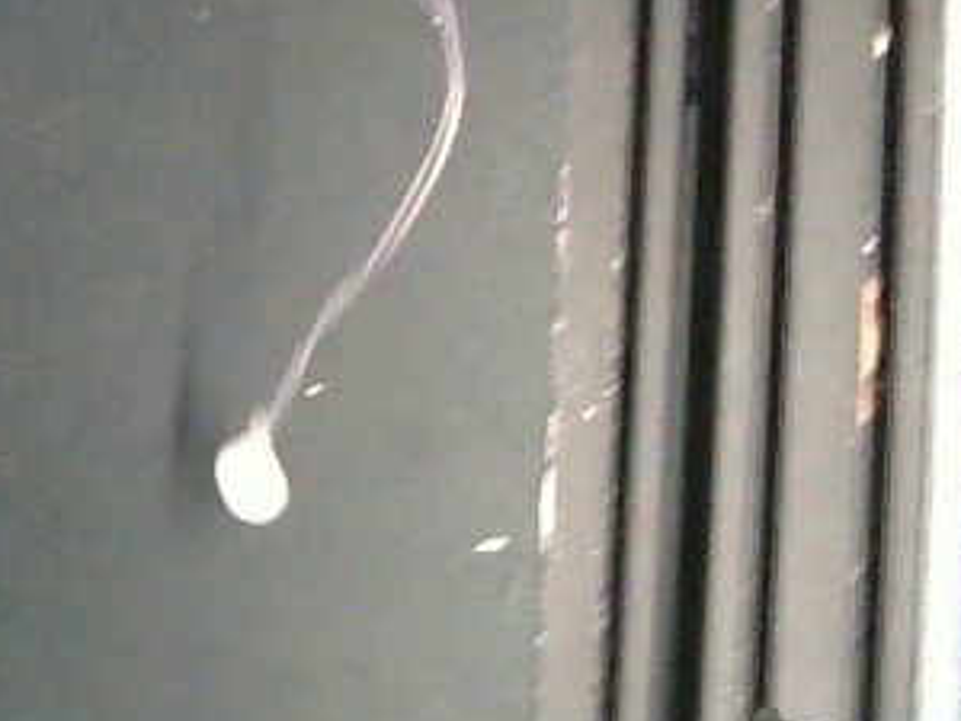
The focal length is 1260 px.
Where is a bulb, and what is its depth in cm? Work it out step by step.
Position in the image: (251, 479)
Endpoints: (237, 437), (265, 522)
Apparent span = sqrt((265 - 237)**2 + (522 - 437)**2) = 89 px
Physical span ~ 2.4 cm
Distance = focal length * physical span / apparent span = 1260 * 2.4 / 89 = 34.0 cm
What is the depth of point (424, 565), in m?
0.336
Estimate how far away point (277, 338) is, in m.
0.339
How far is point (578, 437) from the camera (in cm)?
34.3
